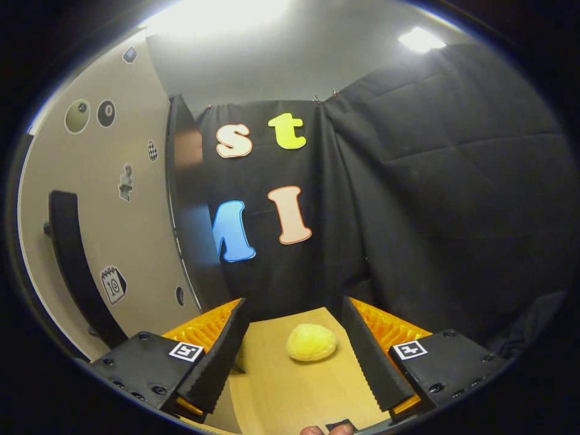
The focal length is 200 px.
Operator: Find the depth of point <385, 203>. Measure in millimeters.
Robot: 772 mm
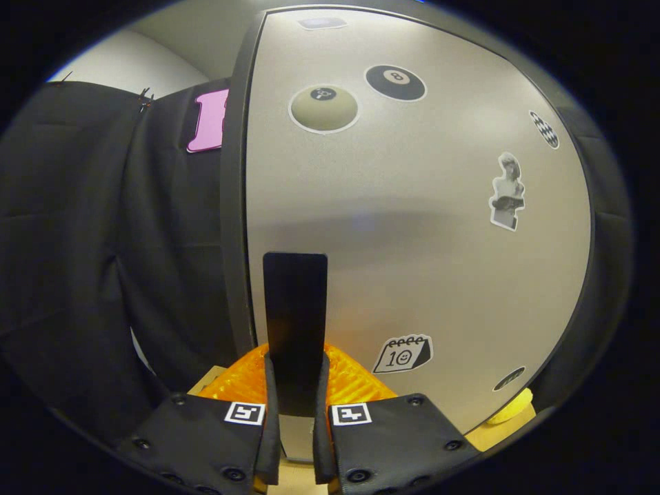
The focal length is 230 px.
Operator: Find the depth of point <454, 142>. Measure in millimeters.
Robot: 140 mm
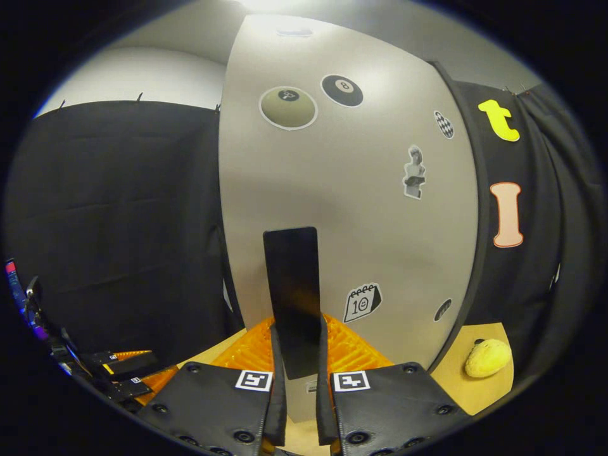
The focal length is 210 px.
Operator: Find the depth of point <332, 299>. Measure in millimeters.
Robot: 171 mm
